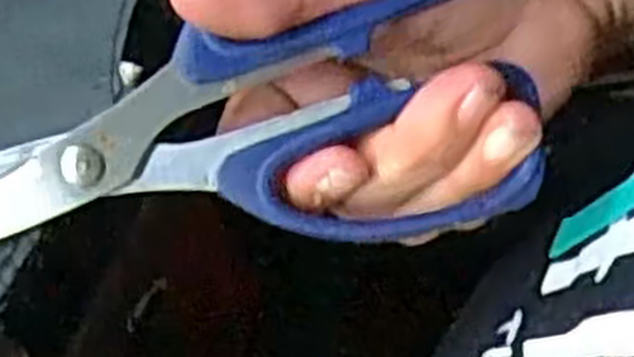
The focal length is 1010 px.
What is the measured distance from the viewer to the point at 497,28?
27.5 cm

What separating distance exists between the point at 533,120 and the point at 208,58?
77 mm

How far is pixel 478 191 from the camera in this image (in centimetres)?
25.0

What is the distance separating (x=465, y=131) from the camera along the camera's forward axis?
0.241 m

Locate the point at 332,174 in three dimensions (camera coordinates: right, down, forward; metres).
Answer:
(0.003, -0.001, 0.242)

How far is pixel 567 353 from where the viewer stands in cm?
27.3

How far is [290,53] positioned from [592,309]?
0.100 m

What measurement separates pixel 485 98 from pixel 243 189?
0.060 meters

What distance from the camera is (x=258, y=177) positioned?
242mm

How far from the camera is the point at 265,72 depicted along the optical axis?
9.67 inches

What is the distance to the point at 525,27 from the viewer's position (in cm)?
27.6

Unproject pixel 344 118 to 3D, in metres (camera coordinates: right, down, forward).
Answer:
(0.006, -0.015, 0.245)

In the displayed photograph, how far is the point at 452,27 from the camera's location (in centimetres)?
27.1

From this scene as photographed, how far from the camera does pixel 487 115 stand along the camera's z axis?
239 millimetres

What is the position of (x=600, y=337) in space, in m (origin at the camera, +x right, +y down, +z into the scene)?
(0.069, 0.039, 0.259)
